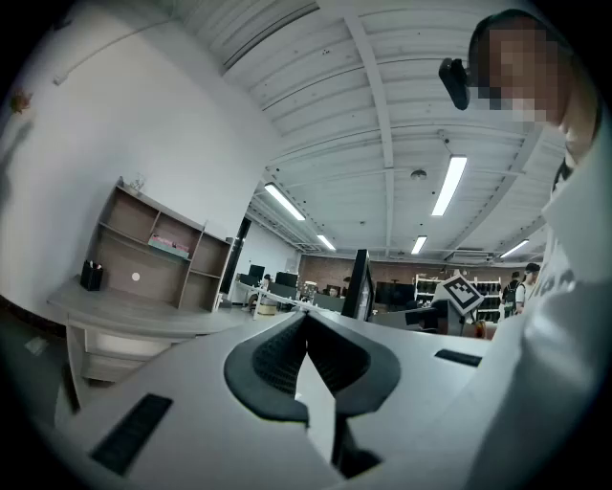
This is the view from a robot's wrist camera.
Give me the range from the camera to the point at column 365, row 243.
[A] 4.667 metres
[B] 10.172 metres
A
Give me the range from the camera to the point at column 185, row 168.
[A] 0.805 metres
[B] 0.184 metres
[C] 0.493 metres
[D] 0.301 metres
A
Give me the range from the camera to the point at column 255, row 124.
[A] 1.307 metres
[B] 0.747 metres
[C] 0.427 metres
A
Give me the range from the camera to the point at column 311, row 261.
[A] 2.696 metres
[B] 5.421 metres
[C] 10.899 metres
B
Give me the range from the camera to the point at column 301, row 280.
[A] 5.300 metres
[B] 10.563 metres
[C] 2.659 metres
A
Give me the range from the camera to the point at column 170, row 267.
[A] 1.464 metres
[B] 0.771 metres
B
